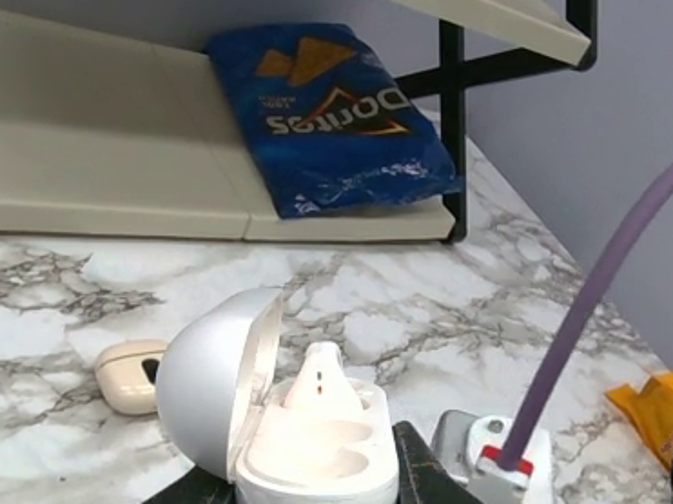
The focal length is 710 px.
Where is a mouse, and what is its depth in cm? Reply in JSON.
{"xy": [124, 367], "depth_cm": 40.0}
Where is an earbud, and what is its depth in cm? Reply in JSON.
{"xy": [321, 392], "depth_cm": 12.4}
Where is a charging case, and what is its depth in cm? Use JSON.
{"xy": [312, 475], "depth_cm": 9.9}
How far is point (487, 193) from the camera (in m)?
0.872
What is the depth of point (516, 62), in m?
0.633
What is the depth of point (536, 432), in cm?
27.4
